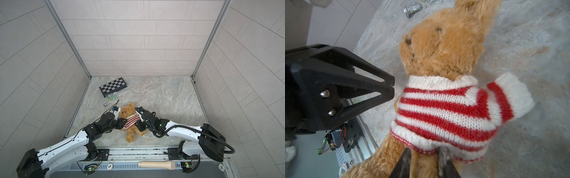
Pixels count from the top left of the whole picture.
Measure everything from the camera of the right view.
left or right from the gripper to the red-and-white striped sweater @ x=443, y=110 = right
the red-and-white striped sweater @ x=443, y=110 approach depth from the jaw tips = 16 mm
